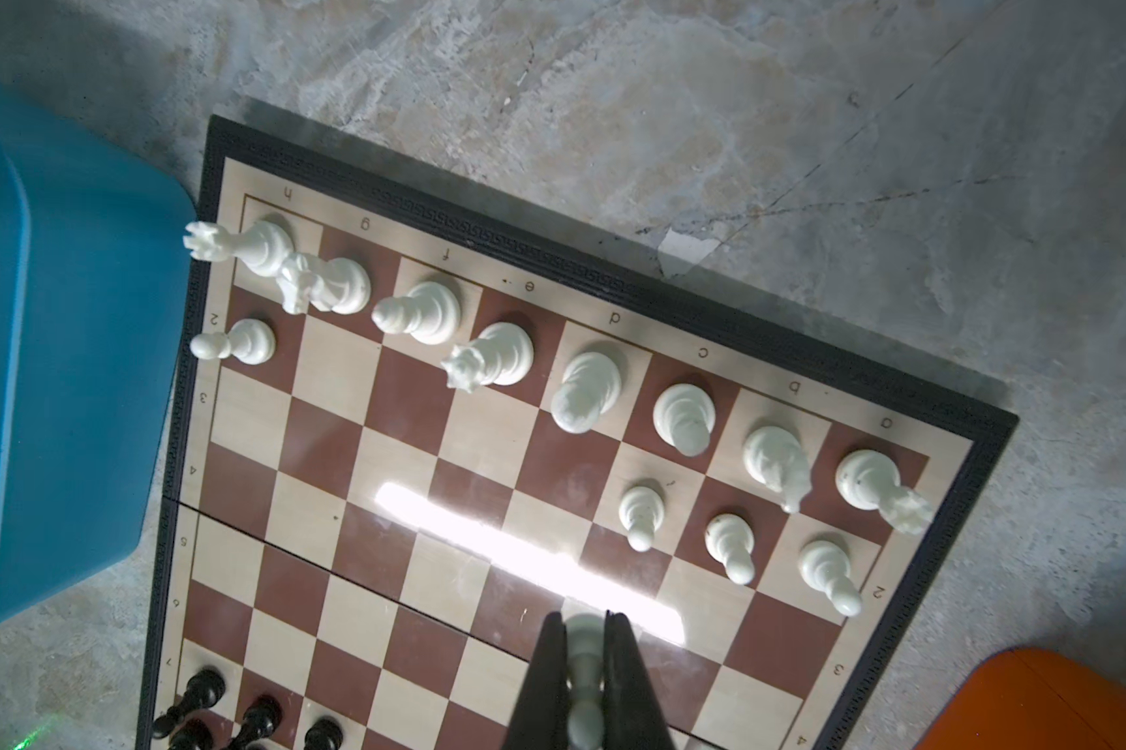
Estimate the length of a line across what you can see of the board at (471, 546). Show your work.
Physical span ≈ 28.5 cm
Opposite edges: (170, 434), (867, 694)
Span in the image = √((867 - 170)² + (694 - 434)²) = 744 px
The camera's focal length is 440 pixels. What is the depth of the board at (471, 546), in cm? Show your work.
Depth = focal length · physical span / span in the image = 440 · 28.5 / 744 = 16.9 cm
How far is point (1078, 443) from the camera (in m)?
0.147
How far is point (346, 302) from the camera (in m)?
0.153
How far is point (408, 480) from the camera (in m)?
0.169
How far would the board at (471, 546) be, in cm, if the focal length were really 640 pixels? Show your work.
Depth = focal length · physical span / span in the image = 640 · 28.5 / 744 = 24.5 cm
